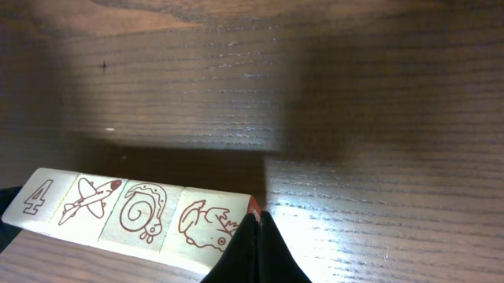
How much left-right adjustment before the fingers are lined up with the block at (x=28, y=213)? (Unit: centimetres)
About 10.4 cm left.
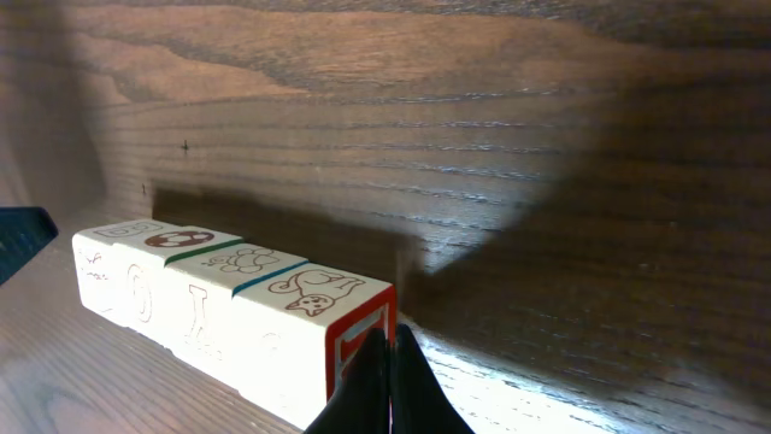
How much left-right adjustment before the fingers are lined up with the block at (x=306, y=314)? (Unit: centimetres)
About 1.7 cm left.
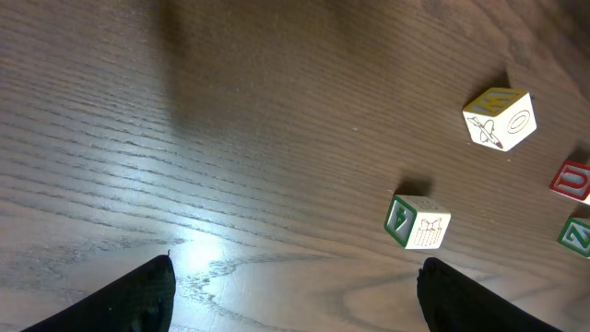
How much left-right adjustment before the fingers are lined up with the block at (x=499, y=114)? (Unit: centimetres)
About 13.2 cm right.
